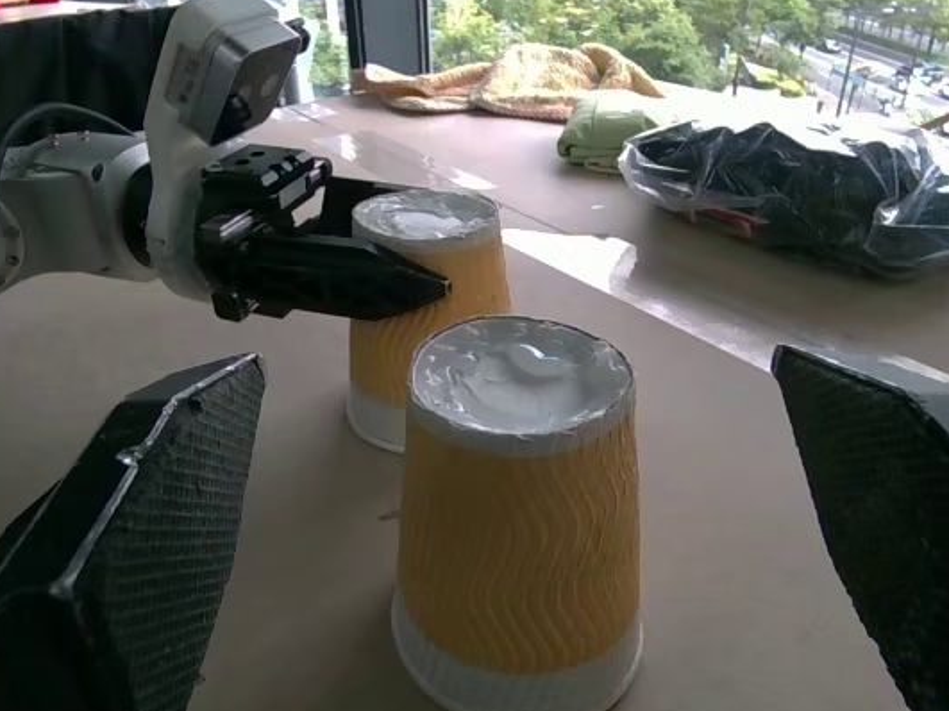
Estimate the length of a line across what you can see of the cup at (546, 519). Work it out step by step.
True size ~ 5.8 cm
Endpoints: (401, 519), (637, 519)
Apparent size = 637 - 401 = 236 px
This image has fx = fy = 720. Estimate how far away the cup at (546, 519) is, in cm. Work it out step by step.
Depth = focal length * true size / apparent size = 720 * 5.8 / 236 = 17.7 cm
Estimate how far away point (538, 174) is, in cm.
54.2
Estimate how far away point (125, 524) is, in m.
0.065
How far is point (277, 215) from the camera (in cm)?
26.0
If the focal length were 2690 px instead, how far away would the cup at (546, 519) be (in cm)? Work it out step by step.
Depth = focal length * true size / apparent size = 2690 * 5.8 / 236 = 66.1 cm
